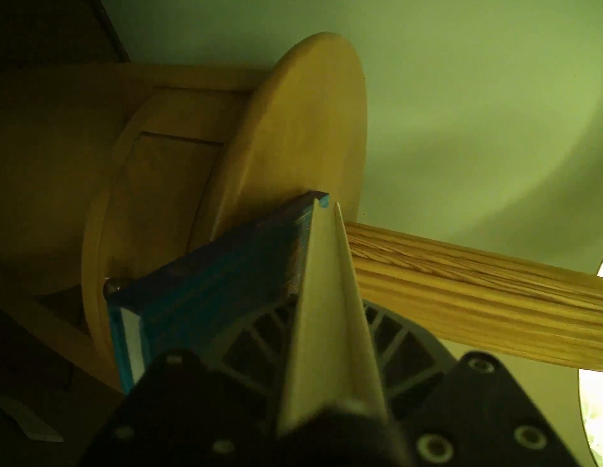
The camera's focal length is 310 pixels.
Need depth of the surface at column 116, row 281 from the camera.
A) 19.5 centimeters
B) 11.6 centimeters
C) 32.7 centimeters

A) 19.5 centimeters

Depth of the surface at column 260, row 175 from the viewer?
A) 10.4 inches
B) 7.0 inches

B) 7.0 inches

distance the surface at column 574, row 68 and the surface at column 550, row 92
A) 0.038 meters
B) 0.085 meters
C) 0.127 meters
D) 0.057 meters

D) 0.057 meters

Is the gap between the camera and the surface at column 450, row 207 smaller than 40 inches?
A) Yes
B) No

A) Yes

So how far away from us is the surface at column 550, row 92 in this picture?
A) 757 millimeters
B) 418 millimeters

B) 418 millimeters

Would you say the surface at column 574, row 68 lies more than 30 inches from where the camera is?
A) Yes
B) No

B) No

